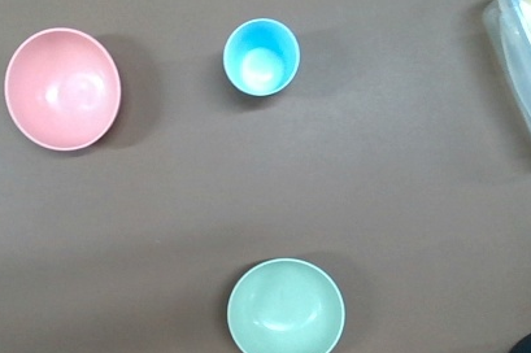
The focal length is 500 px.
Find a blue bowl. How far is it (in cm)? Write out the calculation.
Pixel: (261, 57)
Edge pixels: (261, 18), (261, 95)
Span in the image = 95 − 18 = 77 px
Actual span ≈ 8.3 cm
Depth = focal length × actual span ÷ span in the image = 500 × 8.3 ÷ 77 = 53.9 cm
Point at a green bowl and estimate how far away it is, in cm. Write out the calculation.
Pixel: (287, 313)
Edge pixels: (227, 314), (344, 314)
Span in the image = 344 − 227 = 117 px
Actual span ≈ 14.0 cm
Depth = focal length × actual span ÷ span in the image = 500 × 14.0 ÷ 117 = 59.8 cm
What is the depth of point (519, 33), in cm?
50.8
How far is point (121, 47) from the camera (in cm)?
59.7
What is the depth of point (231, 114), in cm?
60.0
